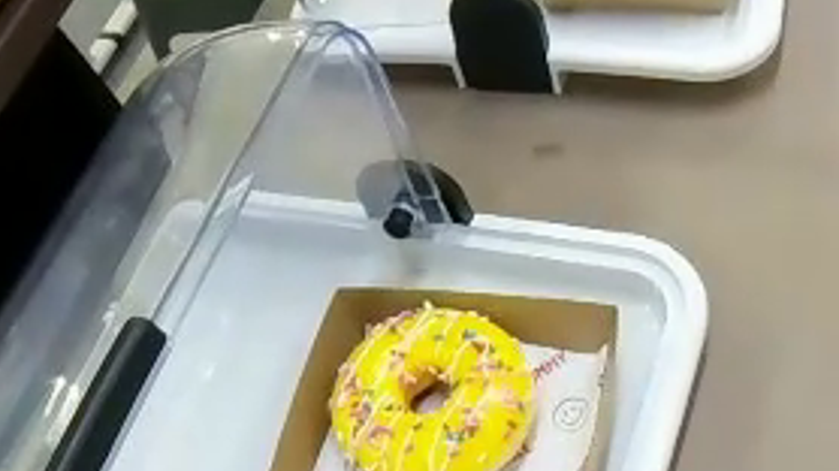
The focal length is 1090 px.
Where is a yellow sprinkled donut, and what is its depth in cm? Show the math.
Location: (421, 454)
Edge pixels: (330, 401), (532, 401)
Span in the image = 532 − 330 = 202 px
True span ≈ 9.3 cm
Depth = focal length × true span / span in the image = 1090 × 9.3 / 202 = 50.2 cm
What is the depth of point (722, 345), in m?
0.487
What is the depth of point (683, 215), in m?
0.530
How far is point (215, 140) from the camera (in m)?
0.393
